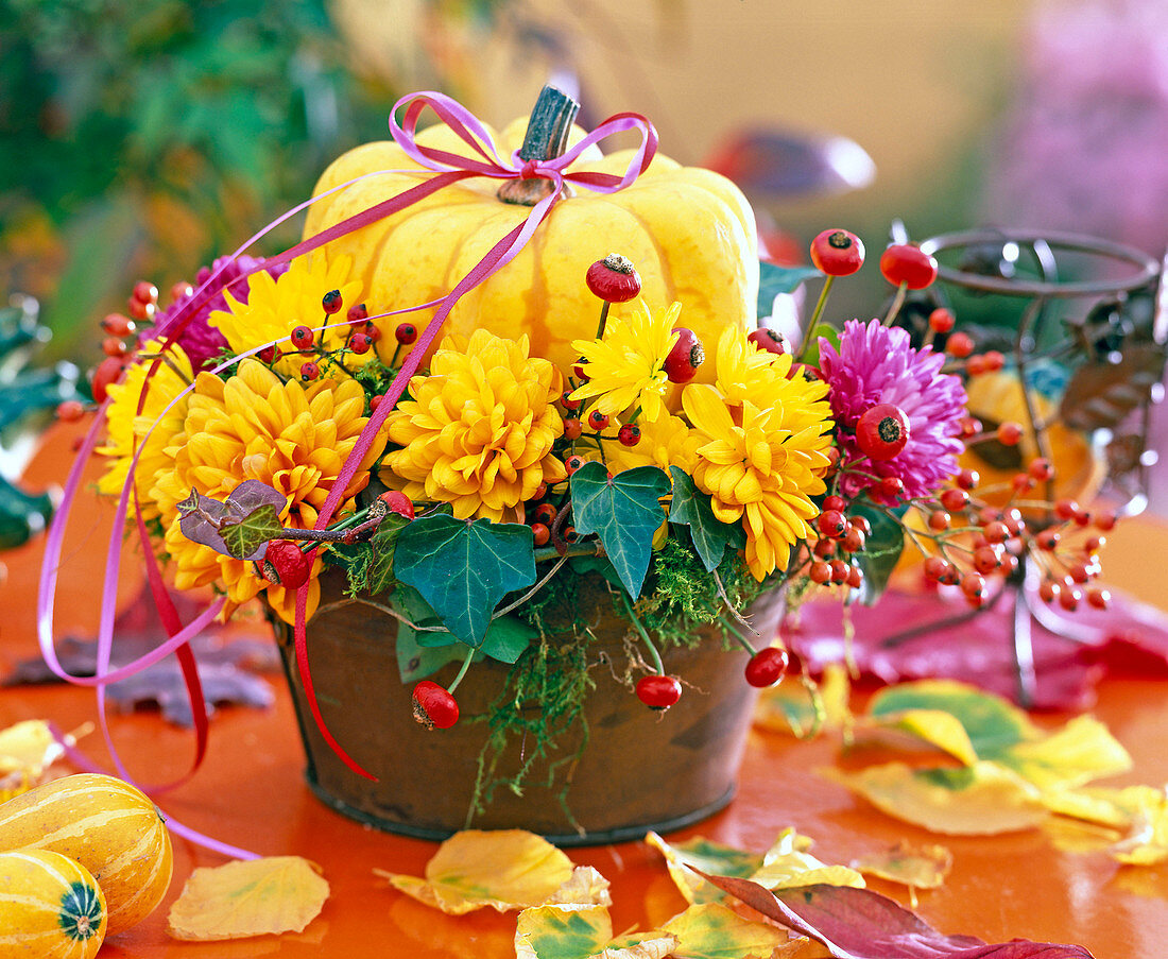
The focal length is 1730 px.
the dried autumn leaf at column 948, row 797 → the yellow pumpkin at column 557, row 258 length: 230 millimetres
the flower arrangement at column 562, row 468 → the yellow daisy-like flower at column 263, row 454 length: 85 millimetres
point column 484, row 532 → point column 683, row 663 length: 81 millimetres
point column 330, row 655 → point column 846, row 820 length: 182 millimetres
distant one of the yellow daisy-like flower at column 263, row 454, the dried autumn leaf at column 948, row 797: the dried autumn leaf
closer to camera (point column 846, row 820 vs point column 484, row 532): point column 484, row 532
